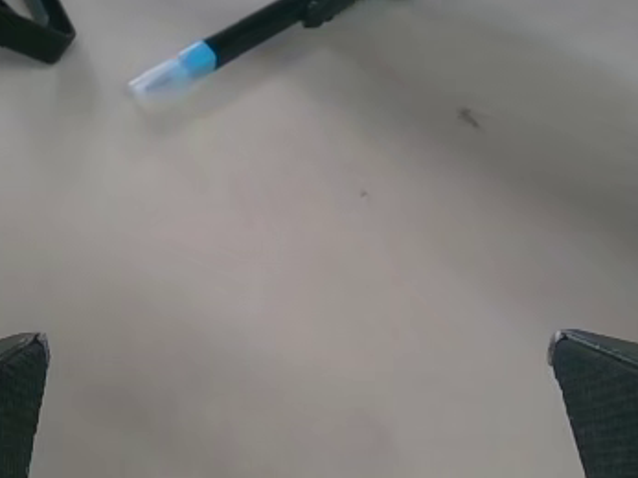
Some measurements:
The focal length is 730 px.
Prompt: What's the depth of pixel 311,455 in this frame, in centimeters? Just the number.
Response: 19.2

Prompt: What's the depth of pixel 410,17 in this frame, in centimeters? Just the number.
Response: 28.5

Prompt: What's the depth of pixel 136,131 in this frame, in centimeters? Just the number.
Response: 24.9

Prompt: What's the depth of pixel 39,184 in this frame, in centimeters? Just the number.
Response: 23.5

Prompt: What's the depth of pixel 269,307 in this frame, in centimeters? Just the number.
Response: 21.6

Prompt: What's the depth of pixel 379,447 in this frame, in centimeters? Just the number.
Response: 19.5

